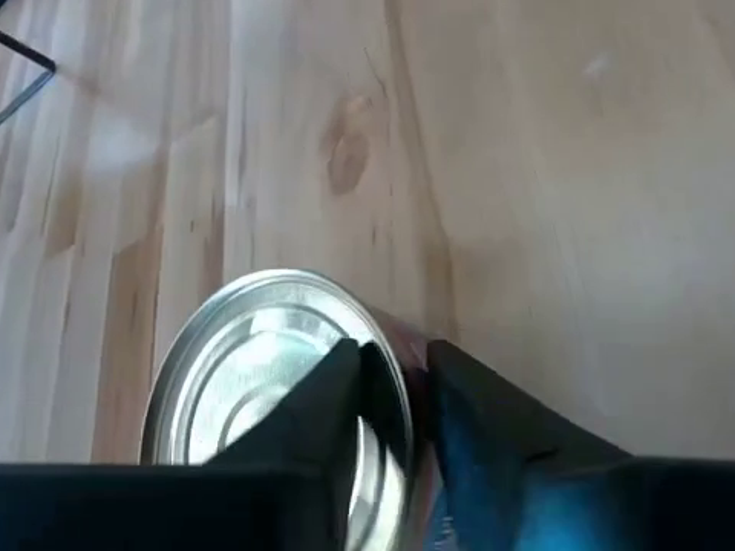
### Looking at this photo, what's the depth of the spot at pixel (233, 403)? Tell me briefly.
The spot at pixel (233, 403) sits about 12.1 cm away.

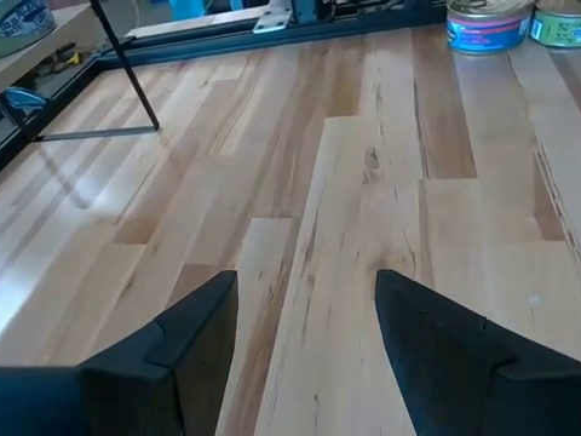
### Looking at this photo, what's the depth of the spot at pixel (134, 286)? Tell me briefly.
The spot at pixel (134, 286) sits about 30.2 cm away.

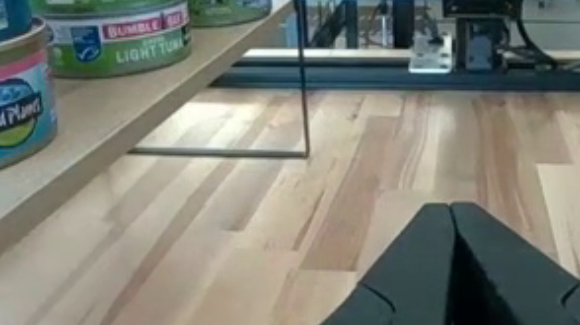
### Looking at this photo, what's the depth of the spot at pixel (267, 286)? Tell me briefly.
The spot at pixel (267, 286) sits about 42.1 cm away.

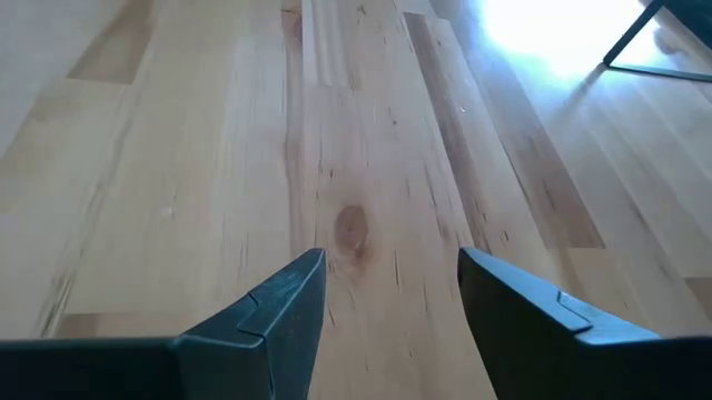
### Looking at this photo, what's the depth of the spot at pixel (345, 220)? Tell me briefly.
The spot at pixel (345, 220) sits about 18.0 cm away.

